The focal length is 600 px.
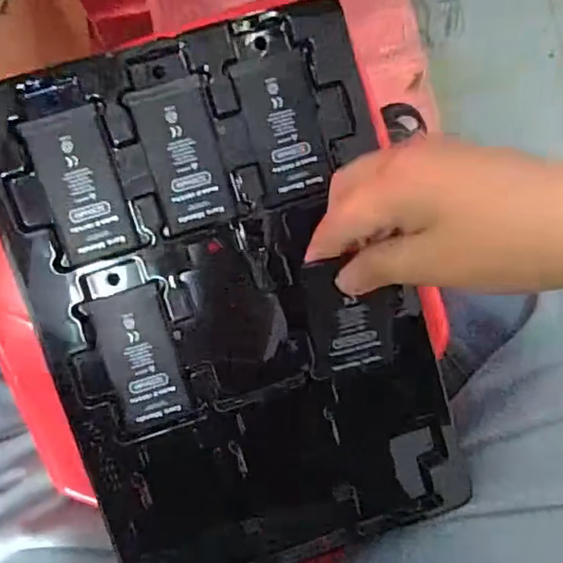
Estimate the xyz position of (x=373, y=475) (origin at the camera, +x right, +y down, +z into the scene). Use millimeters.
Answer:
(60, 126, 391)

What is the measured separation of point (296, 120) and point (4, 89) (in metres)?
0.17

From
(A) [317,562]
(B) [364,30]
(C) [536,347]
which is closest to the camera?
(A) [317,562]

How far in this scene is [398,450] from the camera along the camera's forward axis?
0.39m

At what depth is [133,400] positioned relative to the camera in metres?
0.36

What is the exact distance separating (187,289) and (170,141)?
88 mm

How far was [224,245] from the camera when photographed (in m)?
0.36

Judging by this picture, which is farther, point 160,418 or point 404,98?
point 404,98

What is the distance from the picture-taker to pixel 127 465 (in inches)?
14.52

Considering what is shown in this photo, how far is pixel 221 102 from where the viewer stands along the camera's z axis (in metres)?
0.35

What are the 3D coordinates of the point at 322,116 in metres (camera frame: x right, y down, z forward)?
(0.025, -0.099, 0.363)

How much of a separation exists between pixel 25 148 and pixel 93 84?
0.173 ft

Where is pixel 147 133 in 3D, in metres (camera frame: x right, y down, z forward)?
(-0.078, -0.086, 0.351)

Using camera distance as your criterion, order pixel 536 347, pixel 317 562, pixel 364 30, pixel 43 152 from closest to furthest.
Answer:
pixel 43 152, pixel 317 562, pixel 536 347, pixel 364 30

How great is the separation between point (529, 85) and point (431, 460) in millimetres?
752

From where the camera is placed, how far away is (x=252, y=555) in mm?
382

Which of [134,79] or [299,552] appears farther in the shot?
[299,552]

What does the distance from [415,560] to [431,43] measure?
2.450 feet

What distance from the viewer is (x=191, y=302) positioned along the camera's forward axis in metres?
0.37

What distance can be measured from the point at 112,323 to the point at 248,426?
105 mm

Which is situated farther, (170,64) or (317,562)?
(317,562)

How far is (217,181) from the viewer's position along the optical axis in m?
0.36

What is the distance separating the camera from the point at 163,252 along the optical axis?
359mm
